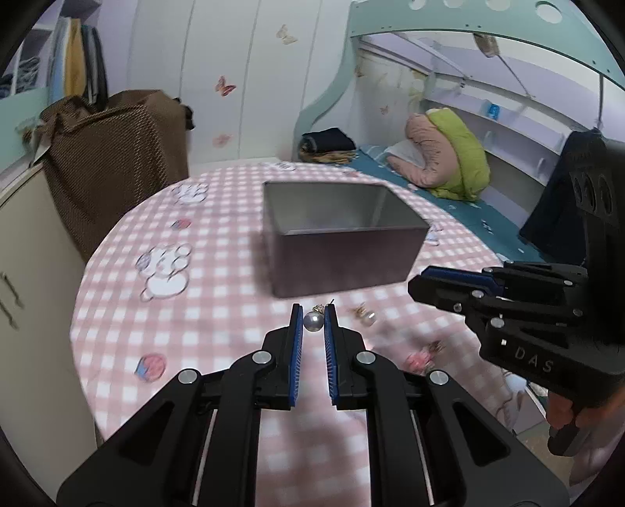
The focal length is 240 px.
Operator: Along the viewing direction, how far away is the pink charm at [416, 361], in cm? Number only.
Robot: 16.1
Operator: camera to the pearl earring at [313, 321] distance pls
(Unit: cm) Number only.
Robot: 12.5
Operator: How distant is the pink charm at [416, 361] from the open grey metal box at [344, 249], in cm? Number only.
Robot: 10.7
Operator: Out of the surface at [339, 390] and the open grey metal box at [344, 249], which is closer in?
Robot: surface at [339, 390]
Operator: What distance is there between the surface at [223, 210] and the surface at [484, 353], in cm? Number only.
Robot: 32.0
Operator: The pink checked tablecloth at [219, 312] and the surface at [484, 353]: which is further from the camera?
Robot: pink checked tablecloth at [219, 312]
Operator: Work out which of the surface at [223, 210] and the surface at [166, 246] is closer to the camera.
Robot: surface at [166, 246]
